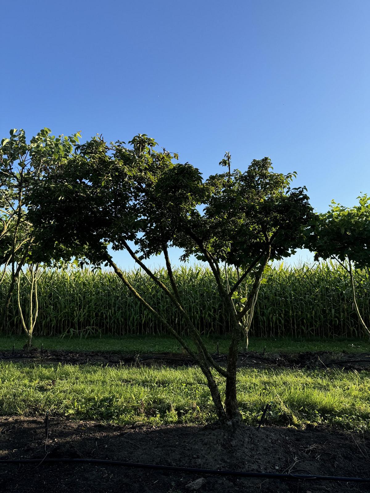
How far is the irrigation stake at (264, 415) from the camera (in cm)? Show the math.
Endpoints: (269, 404), (257, 430)
Real span ≈ 29.5 cm
Span in the image = √((269 − 257)² + (430 − 404)²) = 29 px
Focal length ≈ 350 px
Depth = focal length × real span / span in the image = 350 × 29.5 / 29 = 356.0 cm
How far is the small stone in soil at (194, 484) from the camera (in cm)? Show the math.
Endpoints: (186, 488), (205, 479)
Real span ≈ 17.3 cm
Span in the image = √((205 − 186)² + (488 − 479)²) = 21 px
Depth = focal length × real span / span in the image = 350 × 17.3 / 21 = 288.3 cm
